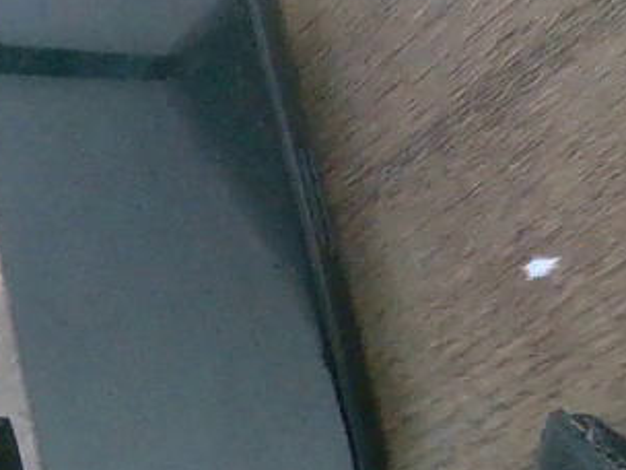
Operator: Estimate how far from the lens point (66, 223) is.
Robot: About 14.7 cm.
Operator: Could you work out the distance between point (126, 376) and point (612, 242)?
Robot: About 8.4 cm.
Operator: From where this photo was taken, how far away is point (612, 242)?
Robot: About 10.9 cm.
